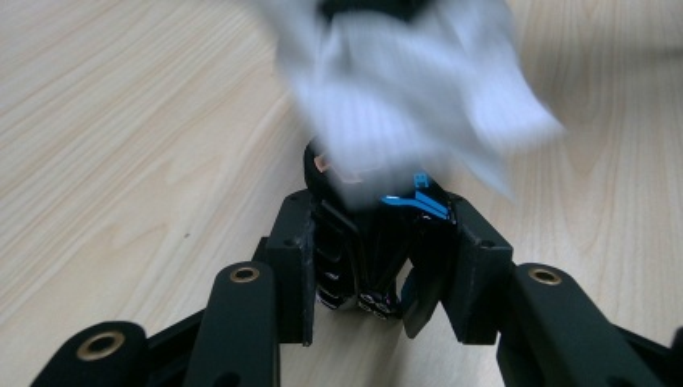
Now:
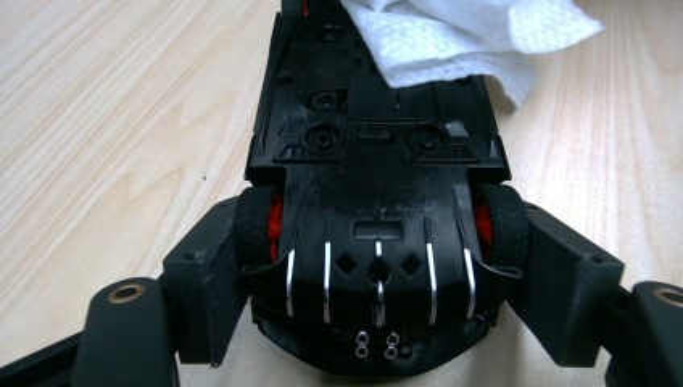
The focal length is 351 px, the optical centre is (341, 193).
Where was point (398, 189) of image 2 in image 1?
moved
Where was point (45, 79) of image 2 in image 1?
[36, 125]
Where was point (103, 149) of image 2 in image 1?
[90, 199]
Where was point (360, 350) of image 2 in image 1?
moved
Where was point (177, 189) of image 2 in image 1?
[160, 244]
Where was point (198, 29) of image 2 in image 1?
[191, 93]
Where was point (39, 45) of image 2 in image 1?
[33, 91]
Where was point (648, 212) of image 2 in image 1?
hidden
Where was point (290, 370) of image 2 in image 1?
out of view
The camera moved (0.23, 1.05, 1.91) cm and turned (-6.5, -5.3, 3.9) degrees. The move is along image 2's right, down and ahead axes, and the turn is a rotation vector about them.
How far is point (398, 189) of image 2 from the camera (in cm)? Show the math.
Same point in image 1: it moved, so can't triangulate
Depth by eye ≈ 7.5 cm
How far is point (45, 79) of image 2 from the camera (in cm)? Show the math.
Same point in image 1: (36, 125)
Lens distortion: small
With the camera's turn undone = (36, 125) rotated by (6.5, 5.3, -3.9) degrees = (78, 108)
Shift in x = 78 - 45 = 33 px
Pixels from centre = 78 - 341 = -263 px
Depth = (focal length × move right - pixels from centre × move ahead) / shift = (351 × 0.23 - (-263) × 1.91) / 33 = (80.73 - (-502.33)) / 33 = 583.06 / 33 = 17.7 cm
